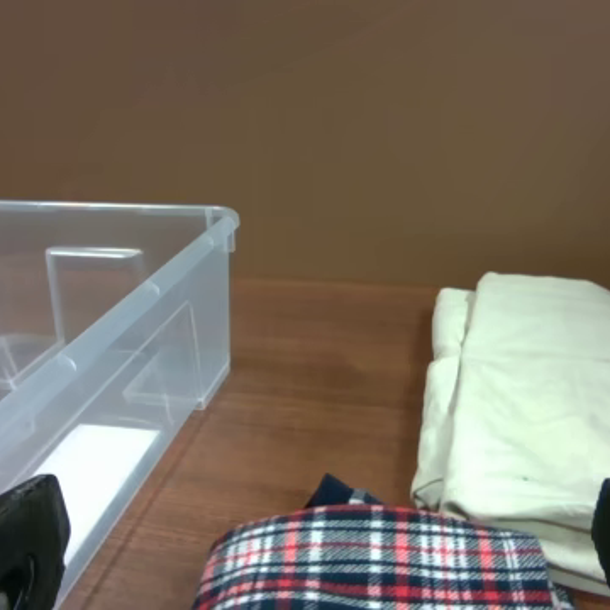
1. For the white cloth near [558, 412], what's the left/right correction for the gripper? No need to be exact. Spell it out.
Right fourteen centimetres.
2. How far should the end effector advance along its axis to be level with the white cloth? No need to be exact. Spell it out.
Twenty-two centimetres.
